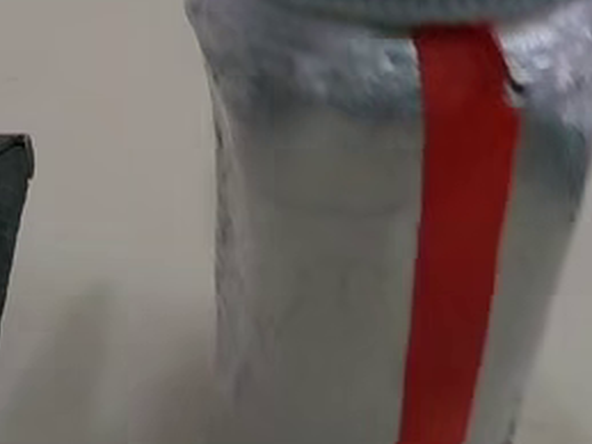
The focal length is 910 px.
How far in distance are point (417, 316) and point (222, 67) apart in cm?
3.4

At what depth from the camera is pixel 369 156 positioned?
82 millimetres

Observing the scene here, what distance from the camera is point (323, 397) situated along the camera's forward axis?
111 mm

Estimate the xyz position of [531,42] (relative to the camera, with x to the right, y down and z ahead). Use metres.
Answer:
(0.021, -0.016, 0.078)

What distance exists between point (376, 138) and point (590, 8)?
2.4 cm

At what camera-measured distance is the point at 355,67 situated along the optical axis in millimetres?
77

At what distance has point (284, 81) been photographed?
0.08 metres

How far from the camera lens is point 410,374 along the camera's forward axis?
0.345 feet

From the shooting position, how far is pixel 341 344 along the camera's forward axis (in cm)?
10.3

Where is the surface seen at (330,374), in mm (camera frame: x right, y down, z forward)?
(4, 17, 107)

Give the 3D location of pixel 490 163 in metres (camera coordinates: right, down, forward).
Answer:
(0.018, -0.006, 0.083)

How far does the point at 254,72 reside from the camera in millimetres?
82

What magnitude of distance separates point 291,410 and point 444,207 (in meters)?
0.04

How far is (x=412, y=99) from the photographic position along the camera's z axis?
78mm

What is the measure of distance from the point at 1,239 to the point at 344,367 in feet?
0.13

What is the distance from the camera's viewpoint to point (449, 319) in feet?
0.33
